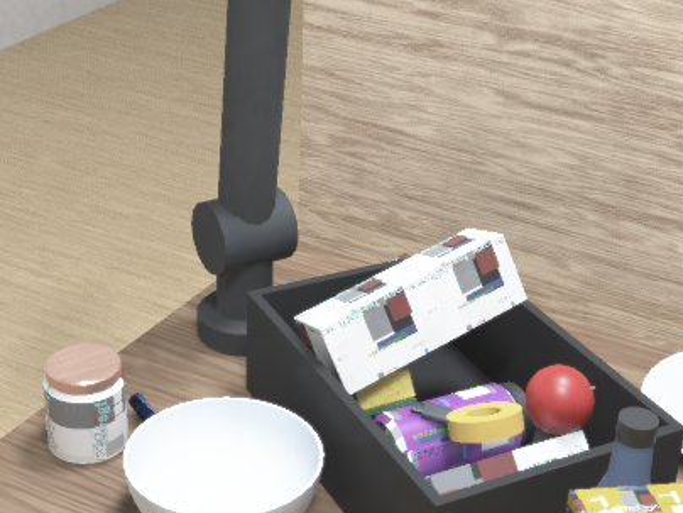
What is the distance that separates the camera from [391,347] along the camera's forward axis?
4.047 ft

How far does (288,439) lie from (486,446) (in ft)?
0.624

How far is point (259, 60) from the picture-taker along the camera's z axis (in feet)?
4.231

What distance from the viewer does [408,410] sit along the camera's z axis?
1238 millimetres

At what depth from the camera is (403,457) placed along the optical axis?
1099 millimetres

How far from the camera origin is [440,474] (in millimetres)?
1125

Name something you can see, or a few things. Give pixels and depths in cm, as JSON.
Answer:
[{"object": "bowl", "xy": [224, 473], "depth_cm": 124.4}, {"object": "box", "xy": [413, 307], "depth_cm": 123.7}]

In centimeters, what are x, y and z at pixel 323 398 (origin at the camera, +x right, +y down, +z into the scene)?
(-1.7, 13.2, 121.0)

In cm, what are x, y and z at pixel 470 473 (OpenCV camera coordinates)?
(11.3, 19.0, 113.6)

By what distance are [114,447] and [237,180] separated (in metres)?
0.305

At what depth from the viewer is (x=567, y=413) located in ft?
3.825

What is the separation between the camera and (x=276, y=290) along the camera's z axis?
1345 millimetres

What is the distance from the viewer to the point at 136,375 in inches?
55.60
